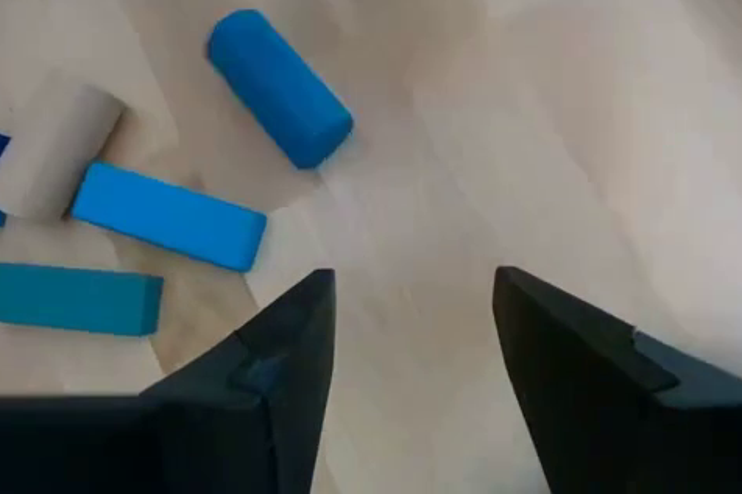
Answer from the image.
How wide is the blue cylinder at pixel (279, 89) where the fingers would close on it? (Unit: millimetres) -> 28 millimetres
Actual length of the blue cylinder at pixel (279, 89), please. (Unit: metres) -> 0.067 metres
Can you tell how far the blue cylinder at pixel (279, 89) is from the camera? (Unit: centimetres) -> 19.3 centimetres
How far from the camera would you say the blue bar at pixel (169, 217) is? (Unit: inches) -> 8.0 inches
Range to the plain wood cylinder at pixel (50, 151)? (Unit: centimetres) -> 20.1 centimetres
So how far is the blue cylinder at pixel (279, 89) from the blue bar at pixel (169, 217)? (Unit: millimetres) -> 68 millimetres
